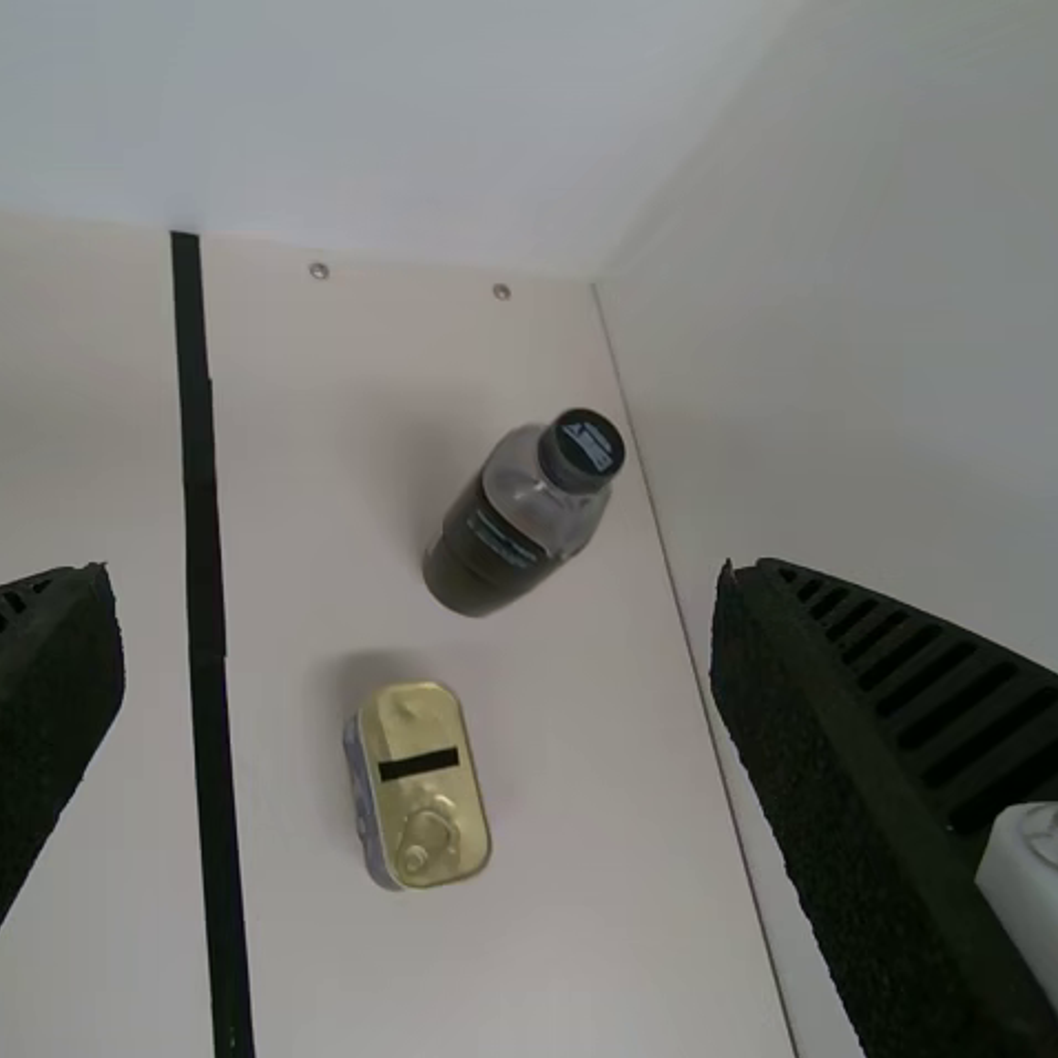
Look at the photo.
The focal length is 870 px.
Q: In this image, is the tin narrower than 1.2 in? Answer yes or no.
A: No
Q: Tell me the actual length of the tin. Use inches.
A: 3.9 in
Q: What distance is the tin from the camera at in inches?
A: 17.2 in
